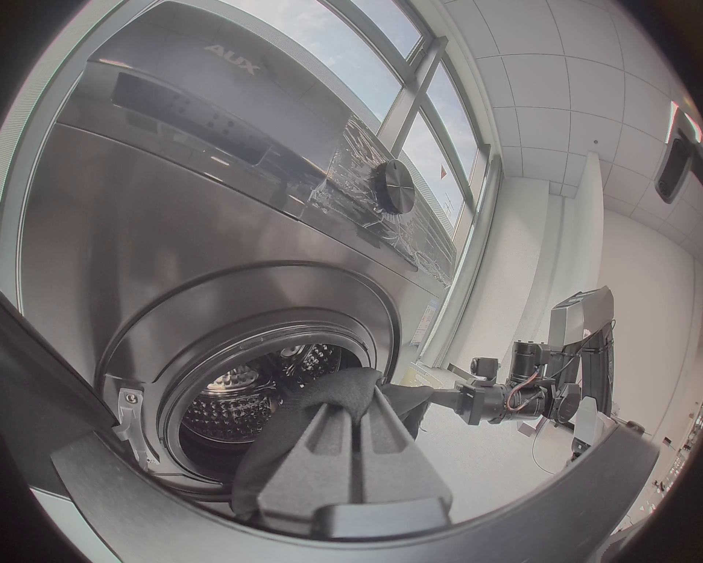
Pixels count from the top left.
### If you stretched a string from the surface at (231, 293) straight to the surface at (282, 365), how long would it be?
51.9 cm.

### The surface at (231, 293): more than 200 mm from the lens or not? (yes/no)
No.

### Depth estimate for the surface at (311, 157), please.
12.4 cm.

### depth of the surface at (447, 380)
182.7 cm.

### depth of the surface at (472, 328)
203.6 cm.

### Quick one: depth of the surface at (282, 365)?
56.4 cm.

